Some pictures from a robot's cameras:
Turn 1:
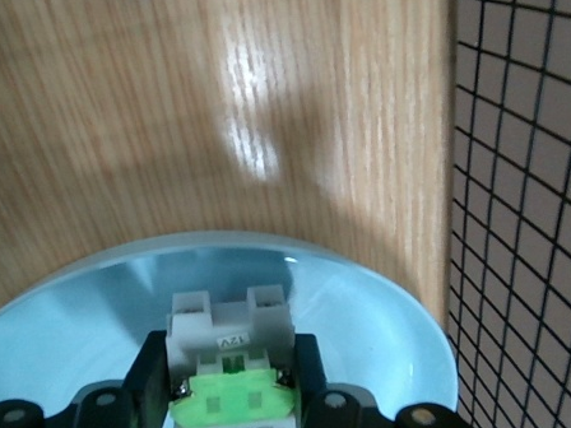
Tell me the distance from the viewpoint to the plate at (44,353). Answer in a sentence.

It's about 15 cm away.

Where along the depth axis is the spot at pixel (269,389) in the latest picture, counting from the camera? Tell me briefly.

Close to 14 cm.

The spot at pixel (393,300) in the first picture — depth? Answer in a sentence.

That's 16 cm.

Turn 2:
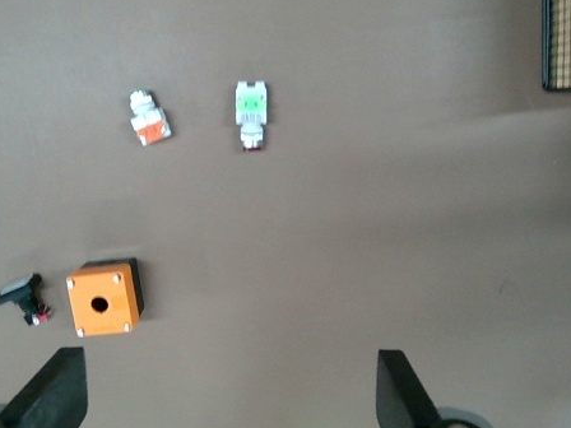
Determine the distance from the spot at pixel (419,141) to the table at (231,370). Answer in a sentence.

I get 40 cm.

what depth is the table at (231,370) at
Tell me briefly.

Roughly 69 cm from the viewpoint.

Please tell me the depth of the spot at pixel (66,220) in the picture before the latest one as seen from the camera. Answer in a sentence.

The spot at pixel (66,220) in the picture before the latest one sits about 14 cm away.

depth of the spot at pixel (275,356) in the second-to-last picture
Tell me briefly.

15 cm from the camera.

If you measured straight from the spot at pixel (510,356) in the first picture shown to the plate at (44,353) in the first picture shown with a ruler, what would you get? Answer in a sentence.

The distance is about 15 cm.

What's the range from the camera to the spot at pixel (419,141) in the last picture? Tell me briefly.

Depth: 63 cm.

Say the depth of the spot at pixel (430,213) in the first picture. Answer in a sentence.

Its depth is about 17 cm.

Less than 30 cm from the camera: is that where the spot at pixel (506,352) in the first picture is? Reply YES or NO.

YES

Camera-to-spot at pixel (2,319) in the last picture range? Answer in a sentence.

Its depth is about 67 cm.

